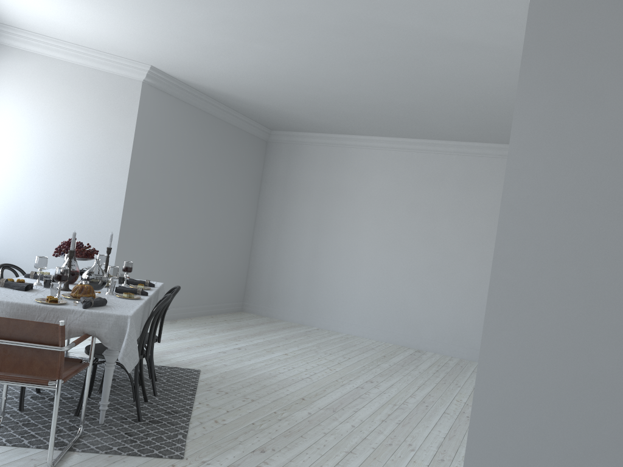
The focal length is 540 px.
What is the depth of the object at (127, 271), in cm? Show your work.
Endpoints: (130, 260), (124, 285)
Actual span ≈ 21.4 cm
Apparent span = √((130 - 124)² + (285 - 260)²) = 26 px
Distance from the camera = focal length · actual span / apparent span = 540 · 21.4 / 26 = 444.5 cm
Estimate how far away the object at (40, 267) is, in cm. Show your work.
Endpoints: (42, 256), (37, 286)
Actual span ≈ 22.8 cm
Apparent span = √((42 - 37)² + (286 - 256)²) = 30 px
Distance from the camera = focal length · actual span / apparent span = 540 · 22.8 / 30 = 410.4 cm
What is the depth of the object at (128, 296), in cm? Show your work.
Endpoints: (115, 294), (141, 296)
Actual span ≈ 19.6 cm
Apparent span = √((141 - 115)² + (296 - 294)²) = 26 px
Distance from the camera = focal length · actual span / apparent span = 540 · 19.6 / 26 = 407.1 cm
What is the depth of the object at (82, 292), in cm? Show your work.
Endpoints: (70, 294), (95, 293)
Actual span ≈ 17.2 cm
Apparent span = √((95 - 70)² + (294 - 293)²) = 25 px
Distance from the camera = focal length · actual span / apparent span = 540 · 17.2 / 25 = 371.5 cm
